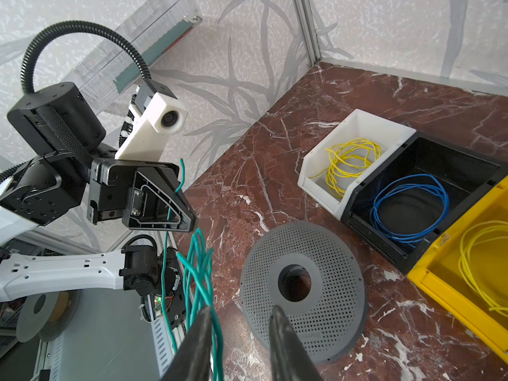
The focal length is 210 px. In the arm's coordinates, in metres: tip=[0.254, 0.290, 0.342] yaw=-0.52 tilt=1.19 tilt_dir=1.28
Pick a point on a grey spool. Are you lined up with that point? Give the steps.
Grey spool: at (326, 318)
Where the gripper would land, going straight down: (336, 351)
Error right in the image ≈ -0.003 m
Error up in the image ≈ 0.036 m
Image right, in the arm's axes = (cos(yaw), sin(yaw)) = (cos(-0.52), sin(-0.52)) = (0.868, -0.497)
Image up, in the arm's axes = (-sin(yaw), cos(yaw)) = (0.497, 0.868)
Move = error right × image right + error up × image up = -0.003 × (0.868, -0.497) + 0.036 × (0.497, 0.868) = (0.015, 0.033) m
New position = tip + move = (0.254, 0.290) + (0.015, 0.033) = (0.269, 0.323) m
Distance to move = √(0.015² + 0.033²) = 0.036 m
Lined up (within 0.02 m)? 0.036 ≥ 0.02, so no
